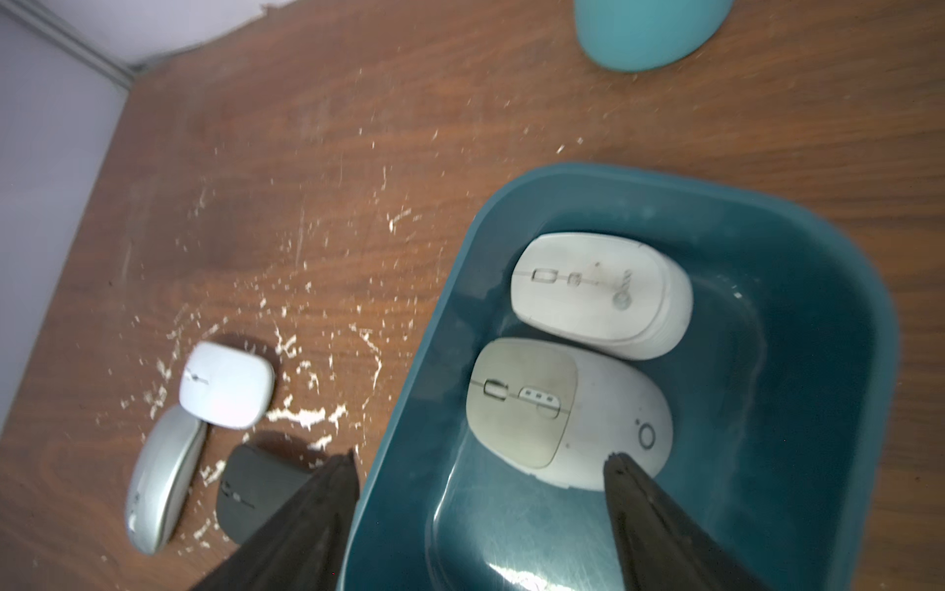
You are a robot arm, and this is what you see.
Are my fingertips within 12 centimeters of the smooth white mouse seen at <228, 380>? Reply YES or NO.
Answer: NO
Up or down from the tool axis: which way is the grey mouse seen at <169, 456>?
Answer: down
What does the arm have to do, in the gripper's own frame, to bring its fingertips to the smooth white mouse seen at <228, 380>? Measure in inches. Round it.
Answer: left: 8, then down: 4, then forward: 6
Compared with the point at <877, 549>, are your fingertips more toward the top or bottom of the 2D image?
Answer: top
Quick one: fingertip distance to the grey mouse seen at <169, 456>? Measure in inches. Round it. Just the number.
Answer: 13
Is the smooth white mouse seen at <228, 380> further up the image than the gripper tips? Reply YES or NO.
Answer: YES
